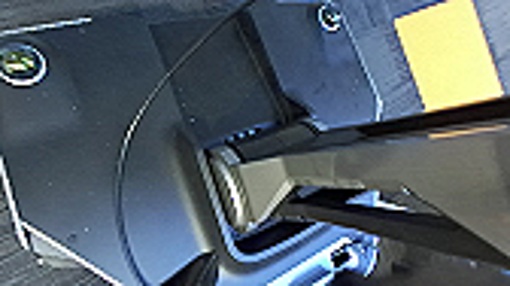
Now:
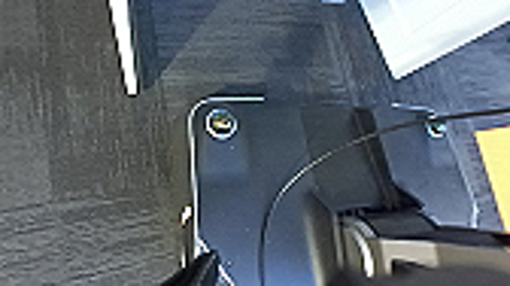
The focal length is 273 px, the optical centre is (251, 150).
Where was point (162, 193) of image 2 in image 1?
hidden
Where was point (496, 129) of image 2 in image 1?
[416, 12]
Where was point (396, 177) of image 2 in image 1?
[286, 87]
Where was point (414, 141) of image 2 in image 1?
[306, 40]
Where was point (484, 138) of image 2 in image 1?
[402, 25]
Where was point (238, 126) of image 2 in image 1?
[49, 64]
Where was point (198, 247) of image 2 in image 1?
[23, 233]
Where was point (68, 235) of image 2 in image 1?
out of view
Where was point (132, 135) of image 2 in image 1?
out of view
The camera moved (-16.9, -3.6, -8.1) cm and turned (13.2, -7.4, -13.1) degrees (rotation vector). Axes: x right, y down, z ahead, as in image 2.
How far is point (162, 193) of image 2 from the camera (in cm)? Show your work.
Match in image 1: hidden, so can't triangulate
Depth ≈ 67.1 cm
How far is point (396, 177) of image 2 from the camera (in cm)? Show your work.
Match in image 1: (286, 87)
Lens distortion: small
With the camera's turn undone = (286, 87) rotated by (-13.2, 7.4, 13.1) degrees = (328, 163)
Parallax in x = 328 - 396 = -68 px
Pixels from centre = 328 - 251 = 77 px
Depth = (focal length × move right - pixels from centre × move ahead) / parallax = (273 × (-16.9) - 77 × (-8.1)) / (-68) = (-4613.7 - (-623.7)) / (-68) = -3990 / (-68) = 58.7 cm
